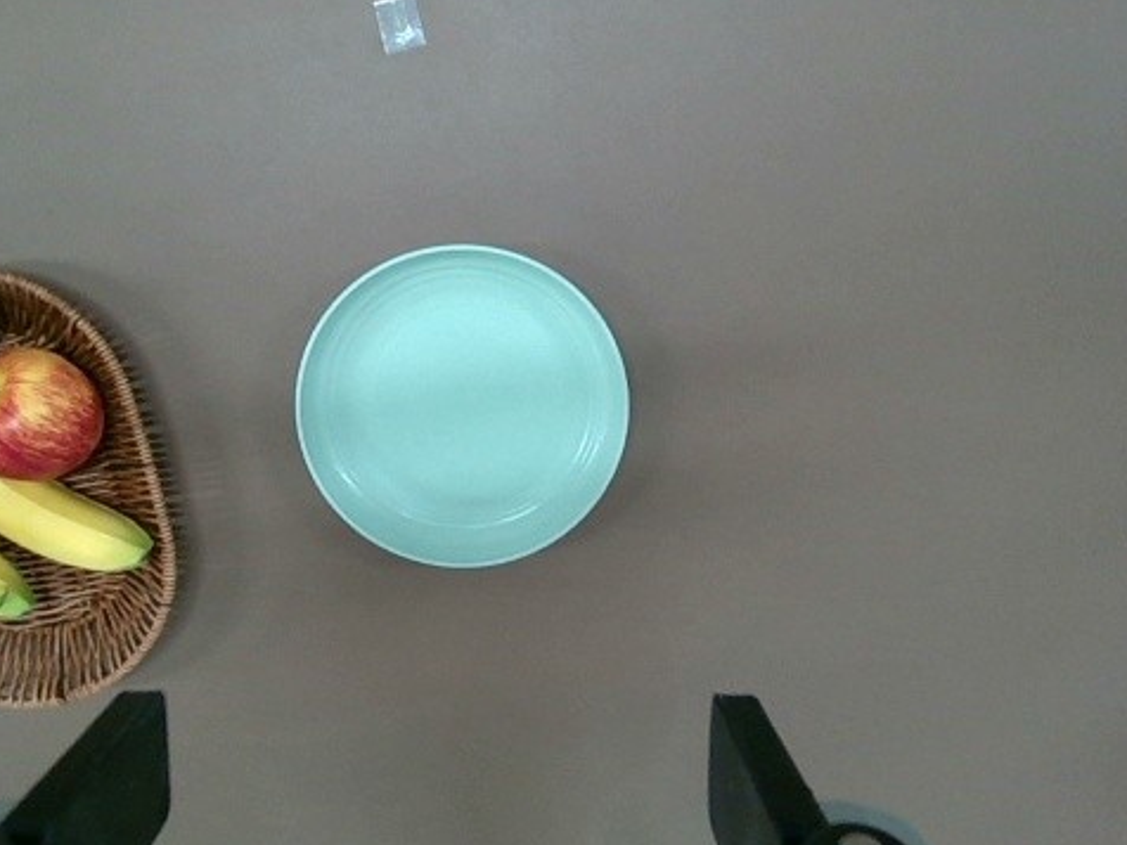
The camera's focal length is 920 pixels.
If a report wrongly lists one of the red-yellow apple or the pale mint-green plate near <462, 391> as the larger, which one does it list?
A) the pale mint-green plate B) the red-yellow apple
B) the red-yellow apple
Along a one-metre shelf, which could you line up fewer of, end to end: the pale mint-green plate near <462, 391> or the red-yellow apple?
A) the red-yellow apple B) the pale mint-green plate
B) the pale mint-green plate
